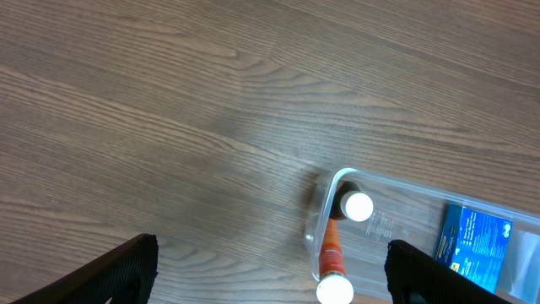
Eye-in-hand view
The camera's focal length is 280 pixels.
- How far am I from the blue box at pixel (475, 236), measured at the fingertips? Report lengths in centimetres. Digits only.
= 40.7
- Distance, please: fingertips to the container at pixel (406, 219). Report lengths in centimetres. Digits only.
= 37.8
- how far ahead of the gripper tips is the bottle at pixel (351, 203) along its axis
Report lengths in centimetres. Digits only.
= 16.1
- What is the lateral distance, with direction, from the gripper tips to the bottle at pixel (351, 203)? Report lengths in centimetres. Digits only. Positive means right.
= 8.3
